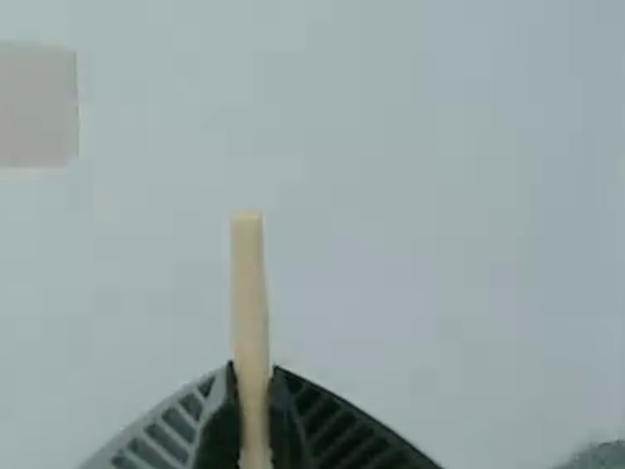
When point x=152, y=141 and point x=612, y=185 are compared by camera distance, the farther is point x=612, y=185.
Straight-line distance, point x=363, y=255 to point x=53, y=223: 0.215 m.
Depth-wise, point x=363, y=255 exceeds point x=187, y=68 by 0.101 m.
The straight-line distance between point x=152, y=141 and point x=431, y=253 is 0.238 m.
The offset in depth of point x=431, y=253 relative to point x=124, y=383 is 0.131 m.
Measured in 3D, the distance from point x=612, y=185 to point x=187, y=68 is 0.427 m.
